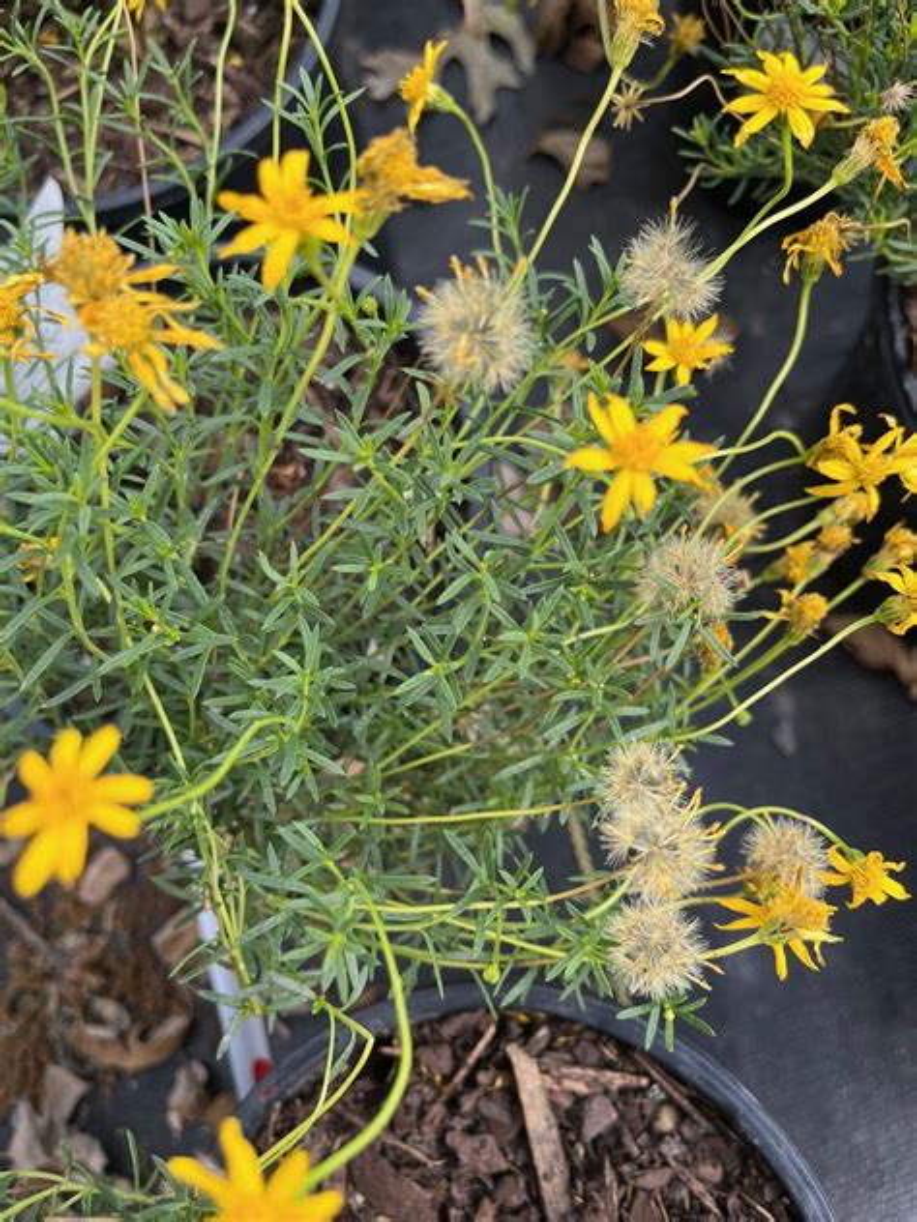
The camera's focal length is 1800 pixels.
How broad is the fluffy seed head at pixel (476, 329)? Answer: 0.026 m
Depth to the fluffy seed head at pixel (476, 329), please. Answer: 0.415 m
What's the actual width across the yellow flower at pixel (637, 455)? Answer: 0.031 m
How far away does the yellow flower at pixel (637, 455) sit from the point where this was shot? Answer: 0.395 m
